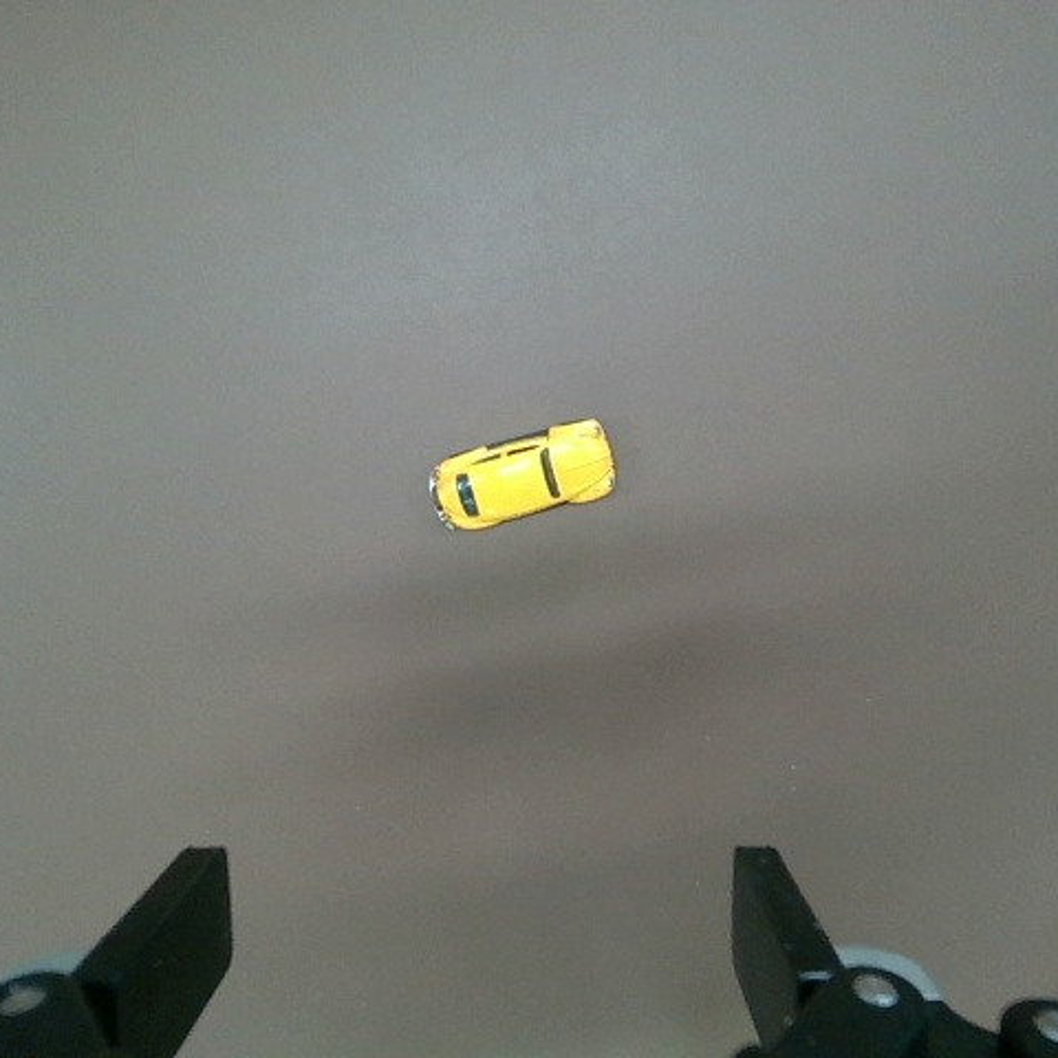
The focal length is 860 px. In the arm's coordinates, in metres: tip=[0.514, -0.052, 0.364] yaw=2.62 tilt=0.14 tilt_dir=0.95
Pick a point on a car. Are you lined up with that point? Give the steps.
Car: pixel (525, 472)
Where the gripper would land: (528, 510)
Error right in the image ≈ -0.001 m
Error up in the image ≈ 0.022 m
Image right, in the arm's axes = (cos(yaw), sin(yaw)) = (cos(2.62), sin(2.62)) = (-0.867, 0.498)
Image up, in the arm's axes = (-sin(yaw), cos(yaw)) = (-0.498, -0.867)
Move = error right * image right + error up * image up = -0.001 * (-0.867, 0.498) + 0.022 * (-0.498, -0.867) = (-0.010, -0.020) m
Target = tip + move = (0.514, -0.052) + (-0.010, -0.020) = (0.504, -0.072) m
Distance to move = sqrt((-0.010)^2 + (-0.020)^2) = 0.022 m
Lined up (within 0.02 m)? 0.022 >= 0.02, so no
